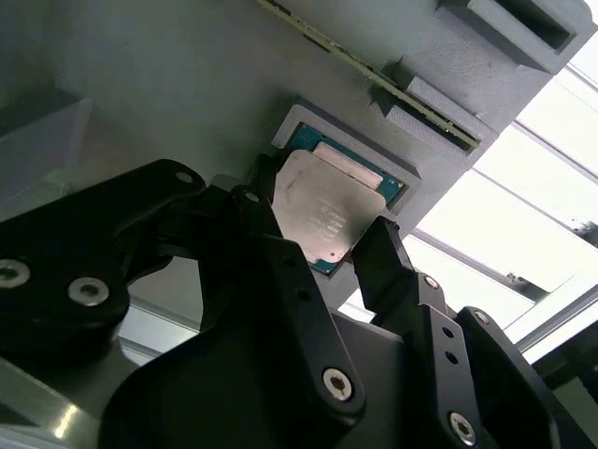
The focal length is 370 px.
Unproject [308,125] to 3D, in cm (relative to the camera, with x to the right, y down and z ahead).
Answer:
(0.4, -3.4, 13.2)

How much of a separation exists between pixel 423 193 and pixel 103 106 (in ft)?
0.436

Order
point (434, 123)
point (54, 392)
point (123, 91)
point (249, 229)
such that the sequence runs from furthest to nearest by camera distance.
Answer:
1. point (123, 91)
2. point (434, 123)
3. point (249, 229)
4. point (54, 392)

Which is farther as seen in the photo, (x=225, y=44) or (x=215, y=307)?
(x=225, y=44)

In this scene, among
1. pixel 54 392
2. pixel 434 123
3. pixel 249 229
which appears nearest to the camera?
pixel 54 392

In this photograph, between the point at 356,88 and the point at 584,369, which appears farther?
the point at 584,369

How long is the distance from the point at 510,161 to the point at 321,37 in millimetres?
98

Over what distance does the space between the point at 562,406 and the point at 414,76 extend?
97 millimetres

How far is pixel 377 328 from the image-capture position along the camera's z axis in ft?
0.312

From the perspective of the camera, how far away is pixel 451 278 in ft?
0.620

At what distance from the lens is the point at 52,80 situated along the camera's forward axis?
0.138 m

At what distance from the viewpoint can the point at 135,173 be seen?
3.88 inches

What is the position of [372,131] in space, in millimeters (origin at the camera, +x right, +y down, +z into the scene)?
(29, -35, 143)

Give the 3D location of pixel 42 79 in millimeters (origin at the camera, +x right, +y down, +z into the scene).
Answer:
(-96, -53, 138)

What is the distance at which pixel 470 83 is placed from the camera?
0.432ft

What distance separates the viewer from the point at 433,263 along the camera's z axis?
18.4 centimetres

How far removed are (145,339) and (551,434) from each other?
0.208 metres

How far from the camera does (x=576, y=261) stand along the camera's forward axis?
17.9cm

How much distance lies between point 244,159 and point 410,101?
0.070 metres

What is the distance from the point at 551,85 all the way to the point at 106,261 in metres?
0.160

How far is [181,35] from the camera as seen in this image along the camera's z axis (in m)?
0.128

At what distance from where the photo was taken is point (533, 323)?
0.202 metres
